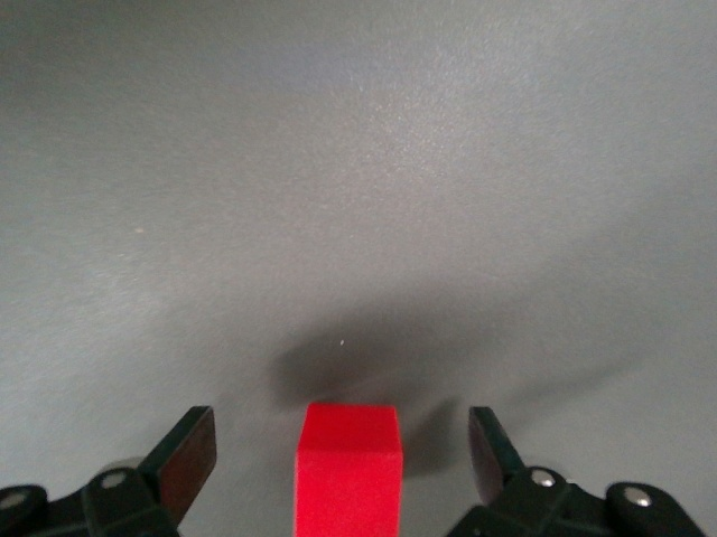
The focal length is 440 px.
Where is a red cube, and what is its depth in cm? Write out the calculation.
Position in the image: (350, 453)
Opposite edges: (295, 469), (401, 469)
Span in pixels = 401 − 295 = 106 px
True span ≈ 3.2 cm
Depth = focal length × true span / span in pixels = 440 × 3.2 / 106 = 13.3 cm
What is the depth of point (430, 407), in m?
0.169
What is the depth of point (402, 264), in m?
0.162
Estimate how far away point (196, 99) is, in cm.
15.4
